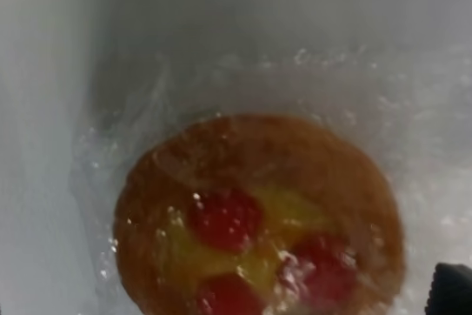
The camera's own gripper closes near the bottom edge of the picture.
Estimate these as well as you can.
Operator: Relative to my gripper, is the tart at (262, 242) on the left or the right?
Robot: Right
